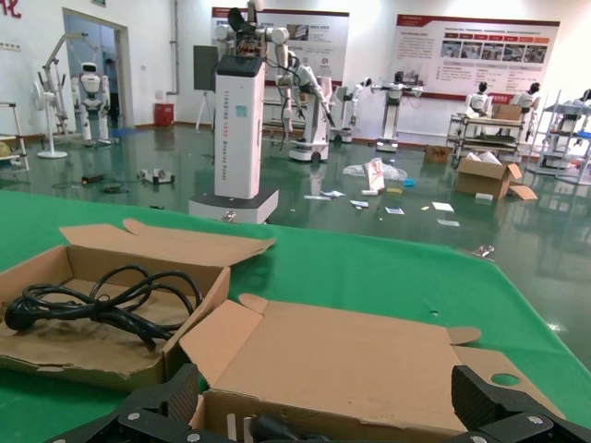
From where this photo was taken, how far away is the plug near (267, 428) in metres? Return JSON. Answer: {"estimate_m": 0.258}
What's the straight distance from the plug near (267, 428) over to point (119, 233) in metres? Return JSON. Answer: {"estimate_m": 0.507}
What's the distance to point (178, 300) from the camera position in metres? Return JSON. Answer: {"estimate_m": 0.499}
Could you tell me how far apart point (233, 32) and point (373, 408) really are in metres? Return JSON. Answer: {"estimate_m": 2.657}
